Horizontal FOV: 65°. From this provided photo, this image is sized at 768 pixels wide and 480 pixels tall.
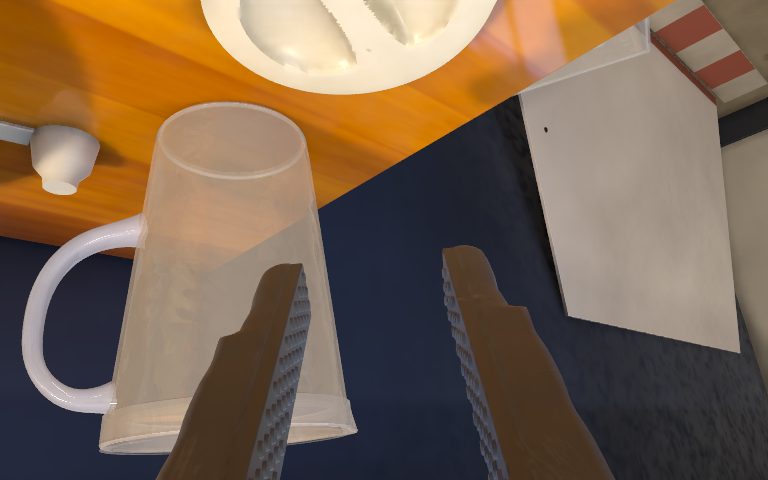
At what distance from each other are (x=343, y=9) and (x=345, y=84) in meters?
0.046

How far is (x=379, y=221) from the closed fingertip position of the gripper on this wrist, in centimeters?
57.1

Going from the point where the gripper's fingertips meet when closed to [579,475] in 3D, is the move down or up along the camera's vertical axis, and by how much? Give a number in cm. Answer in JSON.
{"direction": "down", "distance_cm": 2.0}

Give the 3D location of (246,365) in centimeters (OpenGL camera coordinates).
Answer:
(-2.7, -2.4, -11.7)

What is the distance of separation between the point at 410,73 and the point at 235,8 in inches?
3.17

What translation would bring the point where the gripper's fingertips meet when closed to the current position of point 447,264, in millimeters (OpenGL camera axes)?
(19, 6, 14)

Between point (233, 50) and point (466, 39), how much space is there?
0.095m

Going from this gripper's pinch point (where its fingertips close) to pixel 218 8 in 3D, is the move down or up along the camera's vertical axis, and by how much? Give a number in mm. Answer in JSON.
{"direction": "up", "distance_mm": 96}

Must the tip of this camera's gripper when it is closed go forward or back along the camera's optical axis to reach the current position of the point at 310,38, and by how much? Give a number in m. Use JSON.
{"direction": "forward", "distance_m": 0.082}

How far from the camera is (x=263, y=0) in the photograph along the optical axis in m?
0.227

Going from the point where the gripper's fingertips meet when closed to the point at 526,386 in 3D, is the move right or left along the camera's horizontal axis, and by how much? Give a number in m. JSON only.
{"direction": "right", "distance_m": 0.027}

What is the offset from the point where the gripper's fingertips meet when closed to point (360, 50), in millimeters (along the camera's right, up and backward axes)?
(-7, 90, -79)

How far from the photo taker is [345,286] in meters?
0.661

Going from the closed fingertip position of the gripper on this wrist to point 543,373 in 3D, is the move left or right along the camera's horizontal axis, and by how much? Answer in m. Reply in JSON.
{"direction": "right", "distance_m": 0.030}

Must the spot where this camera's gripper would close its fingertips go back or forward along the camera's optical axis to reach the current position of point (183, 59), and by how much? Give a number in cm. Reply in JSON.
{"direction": "forward", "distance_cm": 10.7}

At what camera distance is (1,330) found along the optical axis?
418 mm

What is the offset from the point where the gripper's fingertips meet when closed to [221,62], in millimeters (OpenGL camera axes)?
(-73, 94, -111)

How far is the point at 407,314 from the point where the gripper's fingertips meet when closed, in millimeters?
555

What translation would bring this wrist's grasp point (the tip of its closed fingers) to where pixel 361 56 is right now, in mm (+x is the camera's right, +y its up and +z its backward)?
(-7, 88, -82)

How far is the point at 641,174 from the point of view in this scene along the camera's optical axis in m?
1.271
